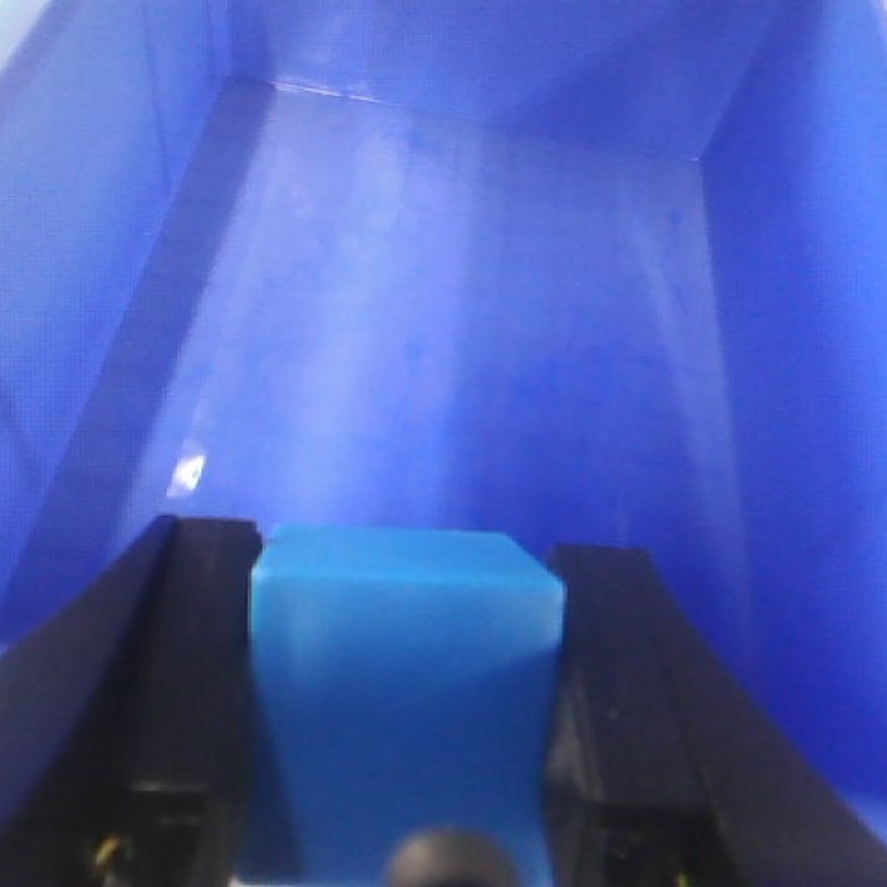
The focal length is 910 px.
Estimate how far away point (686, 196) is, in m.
0.555
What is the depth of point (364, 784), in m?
0.096
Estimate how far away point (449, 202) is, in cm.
53.1
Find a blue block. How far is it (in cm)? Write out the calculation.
Pixel: (405, 645)
Edges: (397, 843), (410, 531)
Span in pixels = √((410 − 397)² + (843 − 531)²) = 312 px
True span ≈ 3.3 cm
Depth = focal length × true span ÷ span in pixels = 910 × 3.3 ÷ 312 = 9.6 cm
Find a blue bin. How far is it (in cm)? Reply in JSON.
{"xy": [621, 272], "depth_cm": 51.1}
